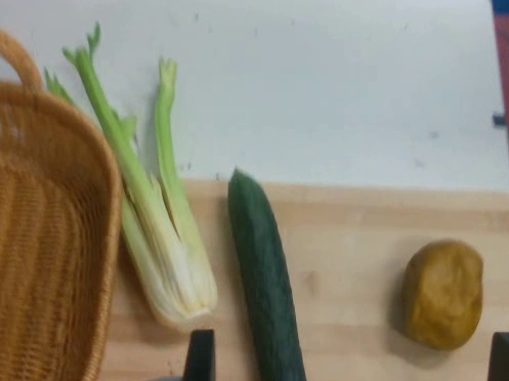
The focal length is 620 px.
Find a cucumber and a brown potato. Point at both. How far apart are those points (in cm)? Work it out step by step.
Cucumber: at (262, 265), depth ≈ 49.1 cm
Brown potato: at (442, 283), depth ≈ 47.4 cm
Difference in the image plane ≈ 13.7 cm
Depth difference = 49.1 − 47.4 = 1.7 cm
Total distance = √(difference in the image plane² + depth difference²) = √(13.7² + 1.7²) = 13.8 cm
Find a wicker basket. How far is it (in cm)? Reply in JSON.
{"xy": [18, 181], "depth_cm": 56.0}
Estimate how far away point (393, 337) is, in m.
0.509
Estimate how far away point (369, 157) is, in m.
0.594
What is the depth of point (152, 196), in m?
0.527
